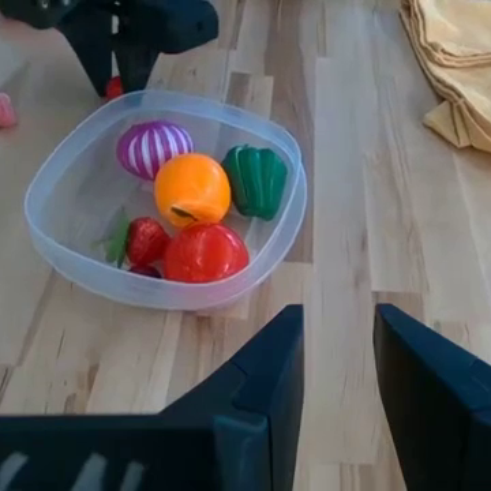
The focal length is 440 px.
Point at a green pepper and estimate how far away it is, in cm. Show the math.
Location: (254, 179)
Endpoints: (248, 215), (257, 147)
Size in pixels = √((257 − 248)² + (215 − 147)²) = 69 px
Actual size ≈ 5.0 cm
Distance = focal length × actual size ÷ size in pixels = 440 × 5.0 ÷ 69 = 31.9 cm
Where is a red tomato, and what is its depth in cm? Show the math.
Location: (205, 254)
Endpoints: (164, 255), (247, 250)
Size in pixels = √((247 − 164)² + (255 − 250)²) = 83 px
Actual size ≈ 5.3 cm
Distance = focal length × actual size ÷ size in pixels = 440 × 5.3 ÷ 83 = 28.1 cm
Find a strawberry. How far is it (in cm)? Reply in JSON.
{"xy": [143, 240], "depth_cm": 29.2}
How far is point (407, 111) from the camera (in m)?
0.453
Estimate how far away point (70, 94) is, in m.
0.401
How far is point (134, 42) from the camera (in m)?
0.364
